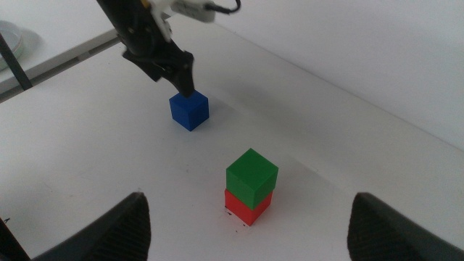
The green cube at (252, 175) is roughly 6.7 centimetres across.
The segment joining the blue cube at (189, 109) and the pale dish at (13, 36) has a length of 49.6 centimetres.
The pale dish and the blue cube at (189, 109) differ in depth, and the closer of them is the blue cube.
The red cube at (245, 209) is at a depth of 45.9 centimetres.
